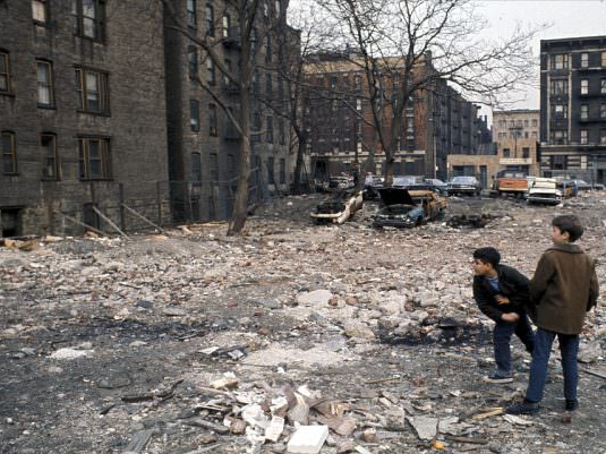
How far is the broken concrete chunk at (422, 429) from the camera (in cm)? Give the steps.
Edges: (407, 420), (438, 420)
Physical size ≈ 26.2 cm
Size in the image = 438 - 407 = 31 px
Focal length ≈ 590 px
Distance from the camera = focal length * physical size / size in the image = 590 * 26.2 / 31 = 498.6 cm
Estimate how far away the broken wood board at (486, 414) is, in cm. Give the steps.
Edges: (471, 418), (504, 408)
Physical size ≈ 29.9 cm
Size in the image = sqrt((504 - 471)^2 + (418 - 408)^2) = 34 px
Distance from the camera = focal length * physical size / size in the image = 590 * 29.9 / 34 = 518.9 cm
